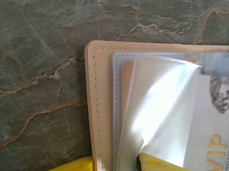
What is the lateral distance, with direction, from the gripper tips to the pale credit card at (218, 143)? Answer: Right 0.066m
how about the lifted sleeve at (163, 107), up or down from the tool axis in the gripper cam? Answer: Up
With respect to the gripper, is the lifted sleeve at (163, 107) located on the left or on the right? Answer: Right
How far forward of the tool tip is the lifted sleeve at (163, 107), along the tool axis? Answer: 0.015m
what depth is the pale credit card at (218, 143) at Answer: 0.114m
